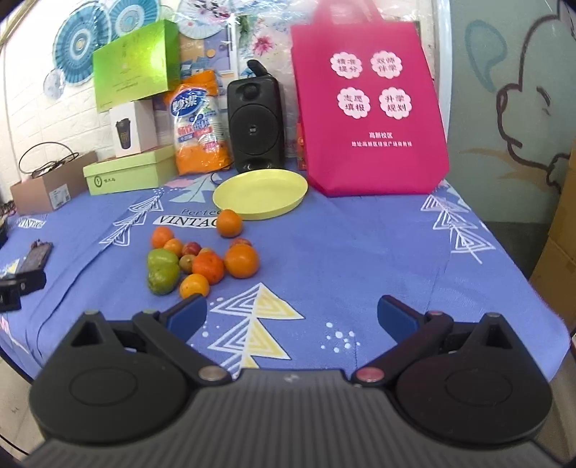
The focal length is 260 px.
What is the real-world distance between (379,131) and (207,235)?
1.247ft

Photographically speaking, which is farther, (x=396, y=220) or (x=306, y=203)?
(x=306, y=203)

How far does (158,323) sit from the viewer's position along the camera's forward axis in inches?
2.95

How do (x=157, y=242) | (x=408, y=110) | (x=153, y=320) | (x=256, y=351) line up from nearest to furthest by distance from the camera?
(x=153, y=320), (x=256, y=351), (x=157, y=242), (x=408, y=110)

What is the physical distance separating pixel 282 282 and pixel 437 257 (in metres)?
0.212

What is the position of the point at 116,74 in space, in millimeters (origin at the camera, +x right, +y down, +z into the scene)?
(-488, -437, 534)

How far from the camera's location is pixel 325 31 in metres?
0.484

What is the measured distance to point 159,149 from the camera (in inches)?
23.46

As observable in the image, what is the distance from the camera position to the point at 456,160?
66.0cm

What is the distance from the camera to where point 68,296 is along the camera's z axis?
0.960ft

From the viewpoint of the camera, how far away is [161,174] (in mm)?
613

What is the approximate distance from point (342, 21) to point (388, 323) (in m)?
0.697

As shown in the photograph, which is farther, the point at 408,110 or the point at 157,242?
the point at 408,110

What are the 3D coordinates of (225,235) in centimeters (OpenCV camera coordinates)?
(-10.3, 0.7, 41.2)

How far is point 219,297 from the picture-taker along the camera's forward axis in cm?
29.7

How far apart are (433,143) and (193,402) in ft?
1.875

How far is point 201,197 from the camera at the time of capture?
552mm

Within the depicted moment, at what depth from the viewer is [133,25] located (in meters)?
0.519

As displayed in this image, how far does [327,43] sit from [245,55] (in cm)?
22.7

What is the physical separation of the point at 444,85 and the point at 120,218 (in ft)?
2.784

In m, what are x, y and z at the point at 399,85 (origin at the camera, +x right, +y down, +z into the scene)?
(0.230, -0.309, 0.475)

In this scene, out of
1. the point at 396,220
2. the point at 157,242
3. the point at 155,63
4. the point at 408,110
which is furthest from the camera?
the point at 155,63
